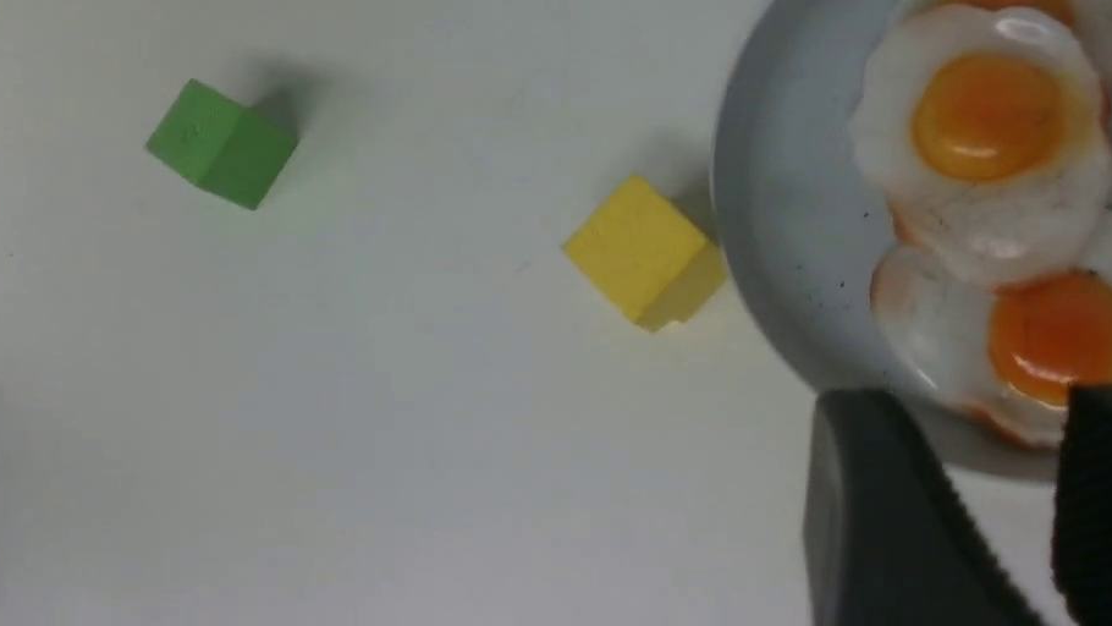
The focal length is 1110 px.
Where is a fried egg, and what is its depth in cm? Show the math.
Pixel: (976, 126)
Opposite edges: (950, 5), (1015, 281)
Size in the image = √((1015 − 950)² + (281 − 5)²) = 284 px
Real size ≈ 8.8 cm
Depth = focal length × real size ÷ size in the image = 1110 × 8.8 ÷ 284 = 34.4 cm
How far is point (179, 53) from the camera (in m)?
0.514
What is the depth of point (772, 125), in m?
0.370
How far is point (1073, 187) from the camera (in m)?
0.312
